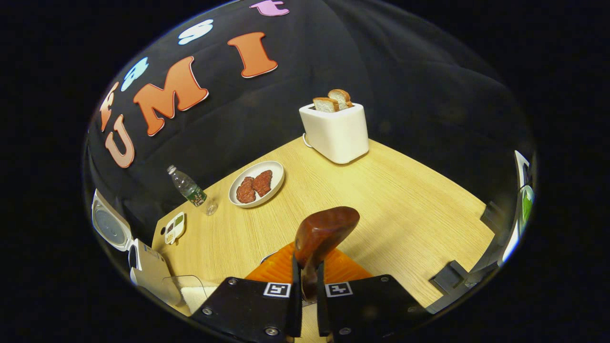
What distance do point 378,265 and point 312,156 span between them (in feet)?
1.328

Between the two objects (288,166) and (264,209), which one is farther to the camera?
(288,166)

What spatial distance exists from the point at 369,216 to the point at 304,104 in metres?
0.618

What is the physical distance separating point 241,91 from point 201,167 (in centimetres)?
43.2

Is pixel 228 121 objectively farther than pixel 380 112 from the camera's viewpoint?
No

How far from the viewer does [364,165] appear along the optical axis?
1.277 feet

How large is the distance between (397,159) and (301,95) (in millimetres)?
524

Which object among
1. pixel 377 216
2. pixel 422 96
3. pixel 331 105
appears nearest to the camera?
pixel 377 216

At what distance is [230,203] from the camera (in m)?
0.449

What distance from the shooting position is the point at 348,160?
15.30 inches

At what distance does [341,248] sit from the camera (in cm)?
23.5

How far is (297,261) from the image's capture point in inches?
3.86

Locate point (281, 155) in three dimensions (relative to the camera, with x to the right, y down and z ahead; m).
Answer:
(-0.097, -0.086, 0.589)

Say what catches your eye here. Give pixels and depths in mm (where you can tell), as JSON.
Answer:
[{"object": "water bottle", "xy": [189, 189]}, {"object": "wooden table", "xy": [405, 209], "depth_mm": 246}, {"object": "white toaster", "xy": [336, 131], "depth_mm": 336}, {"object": "dark wooden spoon", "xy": [324, 233], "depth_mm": 76}, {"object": "rice cooker", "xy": [147, 271]}]

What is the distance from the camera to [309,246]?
83 mm

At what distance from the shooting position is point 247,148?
0.664 m

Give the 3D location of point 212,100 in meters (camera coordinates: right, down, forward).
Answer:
(-0.390, -0.347, 0.477)

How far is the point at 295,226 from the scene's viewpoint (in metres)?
0.307
